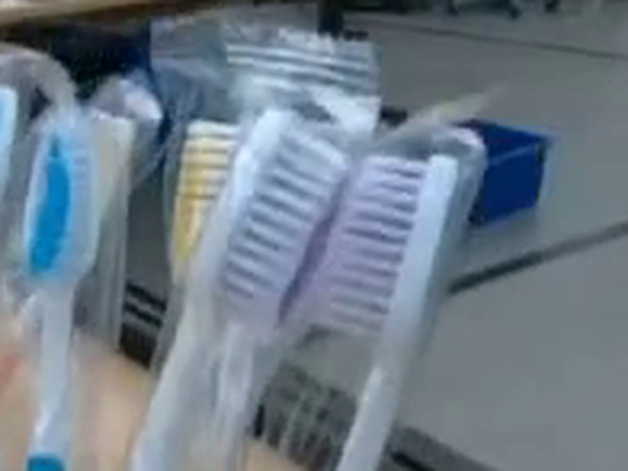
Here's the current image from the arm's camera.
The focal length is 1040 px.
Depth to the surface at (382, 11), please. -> 6.0 m
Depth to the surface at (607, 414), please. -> 2.2 m
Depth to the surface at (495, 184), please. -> 3.2 m
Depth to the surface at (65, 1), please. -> 2.3 m
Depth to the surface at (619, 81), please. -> 4.9 m
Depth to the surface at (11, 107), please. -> 0.3 m
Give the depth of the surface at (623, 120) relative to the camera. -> 4.3 m
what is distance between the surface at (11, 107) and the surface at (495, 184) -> 3.0 m
